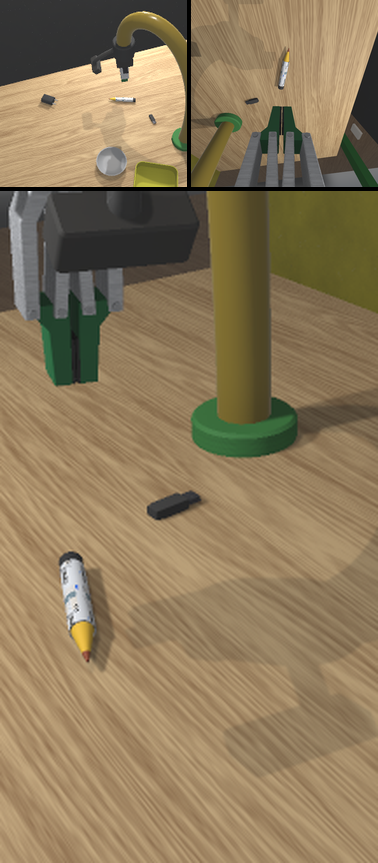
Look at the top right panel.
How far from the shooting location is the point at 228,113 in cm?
33.1

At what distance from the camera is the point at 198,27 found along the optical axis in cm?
19.6

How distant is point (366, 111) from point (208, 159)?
868mm

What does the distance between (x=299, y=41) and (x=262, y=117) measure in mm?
279

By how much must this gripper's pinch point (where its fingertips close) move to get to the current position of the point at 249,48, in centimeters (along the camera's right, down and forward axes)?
(-7.9, -13.1, 9.9)

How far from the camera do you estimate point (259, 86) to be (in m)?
0.282

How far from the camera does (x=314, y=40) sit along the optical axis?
22.0 centimetres

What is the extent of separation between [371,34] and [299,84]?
0.203 meters

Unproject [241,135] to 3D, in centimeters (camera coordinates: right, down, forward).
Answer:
(-18.9, 18.6, 41.4)

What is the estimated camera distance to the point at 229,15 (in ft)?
0.616

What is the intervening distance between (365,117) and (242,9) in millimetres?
889

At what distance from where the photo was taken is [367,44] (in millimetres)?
231

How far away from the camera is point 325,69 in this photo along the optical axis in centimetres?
26.2

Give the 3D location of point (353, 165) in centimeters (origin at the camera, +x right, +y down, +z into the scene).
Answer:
(114.0, 118.9, 154.9)

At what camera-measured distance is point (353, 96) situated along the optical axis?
32.1 cm

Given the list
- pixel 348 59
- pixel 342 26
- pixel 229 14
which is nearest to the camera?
pixel 229 14

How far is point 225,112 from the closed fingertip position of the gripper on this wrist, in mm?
296

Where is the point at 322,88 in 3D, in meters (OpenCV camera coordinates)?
(0.118, -0.016, 0.297)

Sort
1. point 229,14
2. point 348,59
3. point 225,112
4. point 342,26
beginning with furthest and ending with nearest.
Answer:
point 225,112 → point 348,59 → point 342,26 → point 229,14

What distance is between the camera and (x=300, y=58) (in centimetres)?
24.2

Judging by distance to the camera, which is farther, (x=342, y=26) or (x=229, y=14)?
(x=342, y=26)

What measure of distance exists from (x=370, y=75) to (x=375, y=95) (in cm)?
12.0

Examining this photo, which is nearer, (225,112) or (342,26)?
(342,26)

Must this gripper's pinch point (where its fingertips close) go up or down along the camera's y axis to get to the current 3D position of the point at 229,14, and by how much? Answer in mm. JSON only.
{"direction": "up", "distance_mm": 183}

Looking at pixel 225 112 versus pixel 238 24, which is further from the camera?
pixel 225 112

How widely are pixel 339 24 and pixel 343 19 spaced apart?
11mm

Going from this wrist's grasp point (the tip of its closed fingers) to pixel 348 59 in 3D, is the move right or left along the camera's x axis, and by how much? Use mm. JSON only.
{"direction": "right", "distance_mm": 175}
